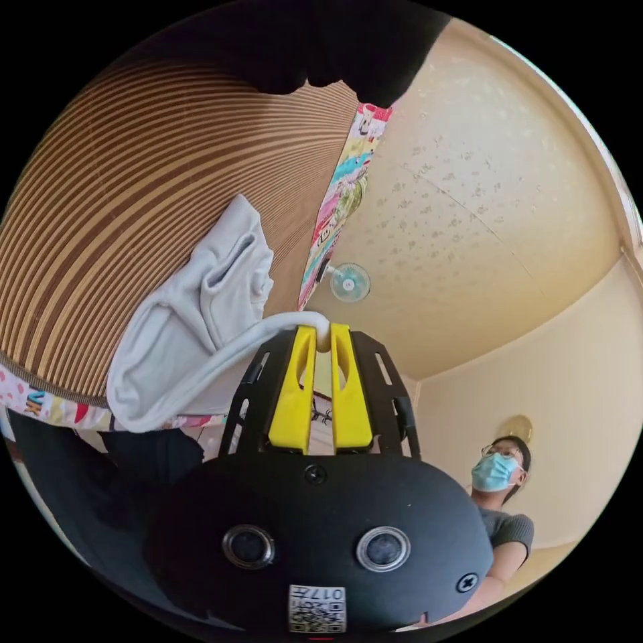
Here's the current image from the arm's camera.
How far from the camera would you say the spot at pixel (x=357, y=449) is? 2.4 inches.
